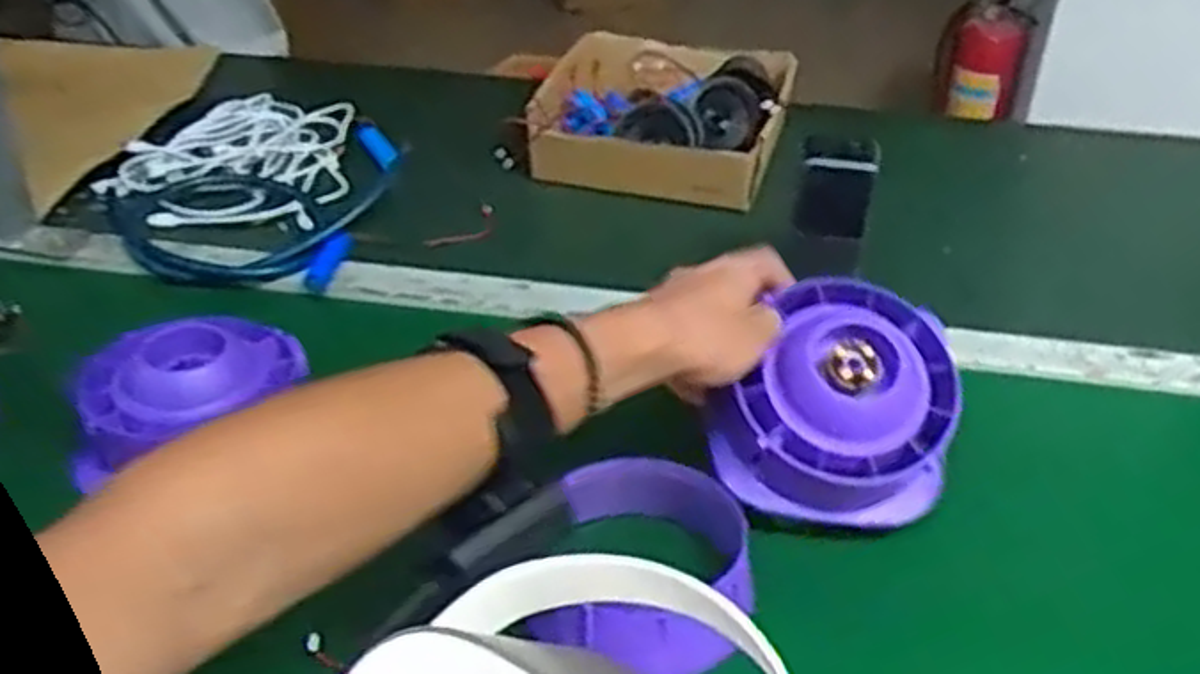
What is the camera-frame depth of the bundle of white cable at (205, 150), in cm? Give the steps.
Edges: (88, 185), (351, 189)
Physical span parallel to the image plane ≈ 21.6 cm
Span in the image = √((351 - 88)² + (189 - 185)²) = 263 px
Focal length ≈ 1170 px
Depth = focal length × physical span / span in the image = 1170 × 21.6 / 263 = 96.1 cm
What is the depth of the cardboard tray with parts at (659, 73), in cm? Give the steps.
Edges: (528, 101), (779, 137)
Physical span parallel to the image plane ≈ 22.4 cm
Span in the image = √((779 - 528)² + (137 - 101)²) = 254 px
Depth = focal length × physical span / span in the image = 1170 × 22.4 / 254 = 103.2 cm
